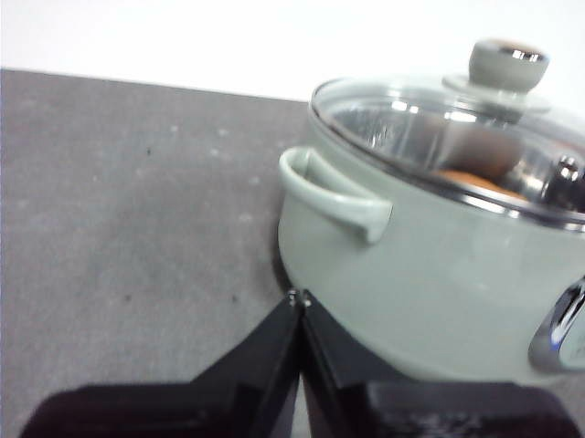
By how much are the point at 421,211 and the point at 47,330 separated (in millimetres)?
236

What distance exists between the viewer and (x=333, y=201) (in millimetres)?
217

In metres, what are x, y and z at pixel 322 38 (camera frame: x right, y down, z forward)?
(0.041, -0.323, 0.741)

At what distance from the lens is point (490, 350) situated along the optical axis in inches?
9.11

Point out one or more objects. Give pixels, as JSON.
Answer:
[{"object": "potato", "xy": [474, 182]}]

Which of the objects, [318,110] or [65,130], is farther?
[65,130]

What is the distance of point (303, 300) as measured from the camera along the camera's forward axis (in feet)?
0.399

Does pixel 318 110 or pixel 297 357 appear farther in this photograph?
pixel 318 110

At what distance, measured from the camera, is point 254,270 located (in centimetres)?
34.1

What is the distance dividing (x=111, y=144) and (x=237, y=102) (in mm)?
264

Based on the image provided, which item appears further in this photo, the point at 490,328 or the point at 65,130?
the point at 65,130

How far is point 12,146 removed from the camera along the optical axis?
1.462ft

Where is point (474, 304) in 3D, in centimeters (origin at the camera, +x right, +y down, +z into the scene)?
(9.1, 4.4, 21.7)

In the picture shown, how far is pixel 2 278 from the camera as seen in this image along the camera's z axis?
289 mm

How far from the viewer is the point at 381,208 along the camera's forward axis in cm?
21.5

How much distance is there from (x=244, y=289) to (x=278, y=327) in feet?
0.729

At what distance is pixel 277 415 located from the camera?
3.53 inches

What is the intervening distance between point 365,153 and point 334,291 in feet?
0.297
